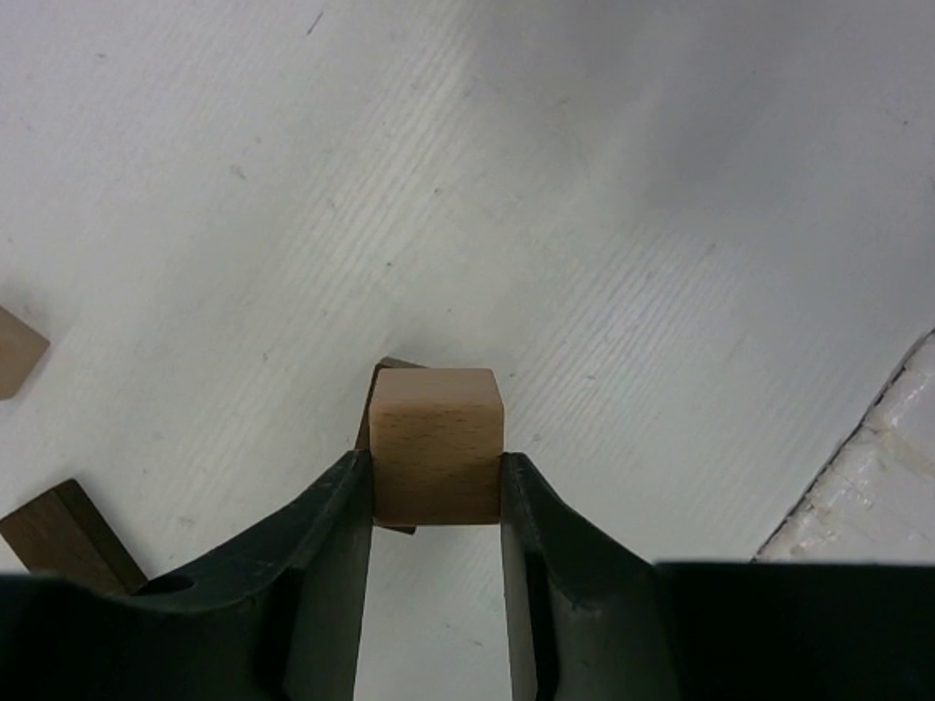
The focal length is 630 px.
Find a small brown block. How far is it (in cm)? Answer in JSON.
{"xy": [435, 419], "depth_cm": 14.0}
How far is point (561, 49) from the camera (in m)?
0.251
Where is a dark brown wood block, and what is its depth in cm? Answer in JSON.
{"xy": [58, 533], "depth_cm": 25.0}
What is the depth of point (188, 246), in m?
0.250
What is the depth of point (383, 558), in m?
0.271
